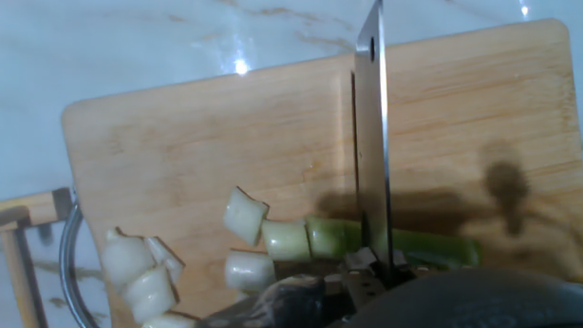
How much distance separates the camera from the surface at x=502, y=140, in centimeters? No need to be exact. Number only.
29

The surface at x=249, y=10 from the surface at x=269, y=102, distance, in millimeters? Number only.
67

